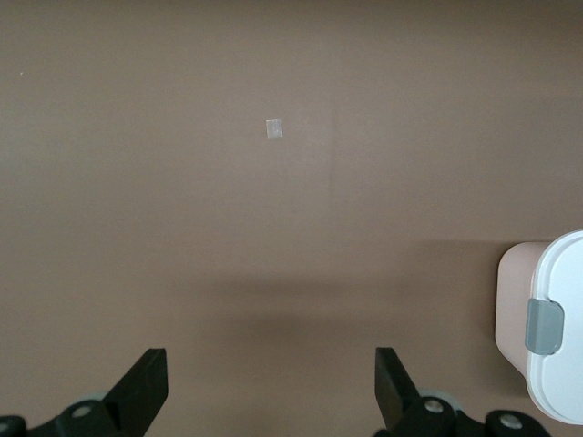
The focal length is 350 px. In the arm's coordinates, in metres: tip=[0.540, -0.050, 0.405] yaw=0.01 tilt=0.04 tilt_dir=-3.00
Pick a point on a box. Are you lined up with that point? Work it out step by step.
Box: at (557, 333)
Going straight down, the gripper lands at: (298, 236)
Gap right in the image: about 0.318 m
Gap up in the image: about -0.105 m
Image right, in the arm's axes = (cos(yaw), sin(yaw)) = (cos(0.01), sin(0.01)) = (1.000, 0.010)
Image up, in the arm's axes = (-sin(yaw), cos(yaw)) = (-0.010, 1.000)
Move = gap right * image right + gap up * image up = 0.318 * (1.000, 0.010) + (-0.105) * (-0.010, 1.000) = (0.319, -0.102) m
Target = tip + move = (0.540, -0.050) + (0.319, -0.102) = (0.859, -0.152) m
Distance to move = sqrt(0.319^2 + (-0.102)^2) = 0.335 m
Lined up (within 0.02 m)? 0.335 >= 0.02, so no
